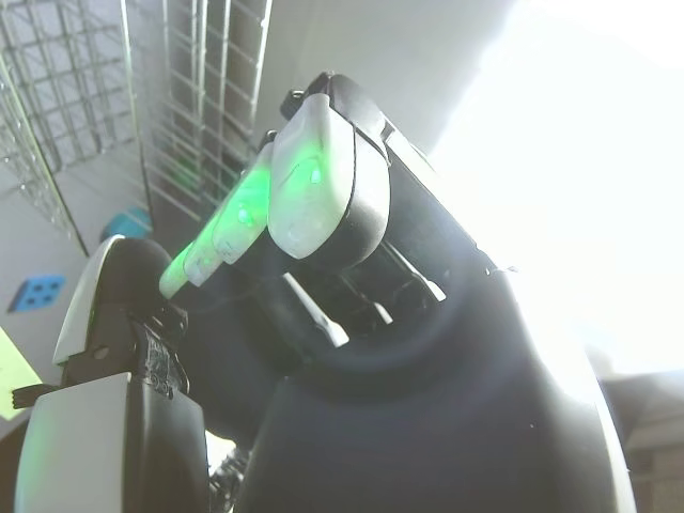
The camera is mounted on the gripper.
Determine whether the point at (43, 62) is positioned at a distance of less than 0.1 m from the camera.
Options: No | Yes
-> No
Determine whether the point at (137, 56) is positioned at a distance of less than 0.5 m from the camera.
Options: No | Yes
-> Yes
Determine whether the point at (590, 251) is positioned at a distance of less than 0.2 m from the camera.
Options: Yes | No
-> No
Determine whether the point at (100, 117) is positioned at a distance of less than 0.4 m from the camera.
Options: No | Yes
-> Yes
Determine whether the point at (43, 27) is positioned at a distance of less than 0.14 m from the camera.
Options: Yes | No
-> No
